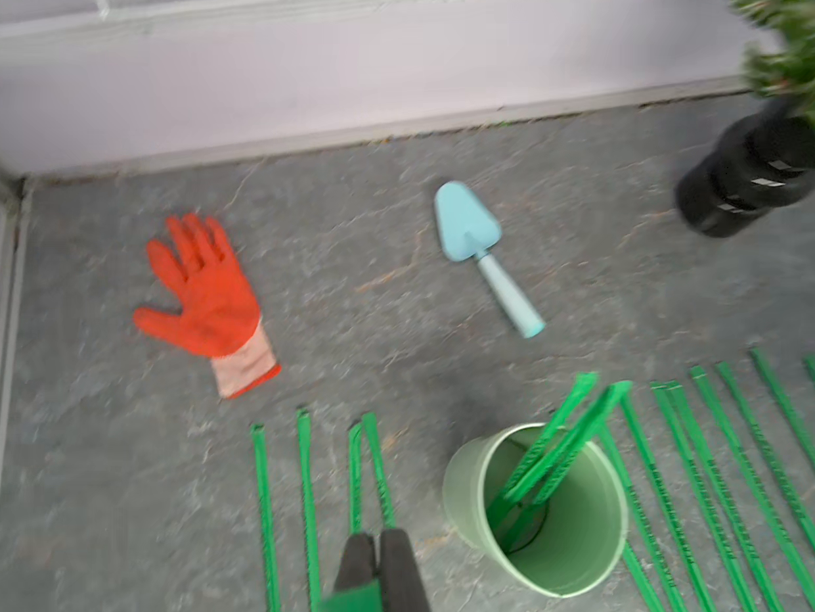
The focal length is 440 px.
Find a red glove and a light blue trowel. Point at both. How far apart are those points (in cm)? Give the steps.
Red glove: at (217, 327), depth ≈ 51.2 cm
Light blue trowel: at (467, 223), depth ≈ 54.8 cm
Gap across the image ≈ 31.9 cm
Depth gap = 54.8 - 51.2 = 3.6 cm
Total distance = sqrt(gap across the image^2 + depth gap^2) = sqrt(31.9^2 + 3.6^2) = 32.1 cm
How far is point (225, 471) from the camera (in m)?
0.470
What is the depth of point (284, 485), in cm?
46.5
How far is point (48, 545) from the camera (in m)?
0.450
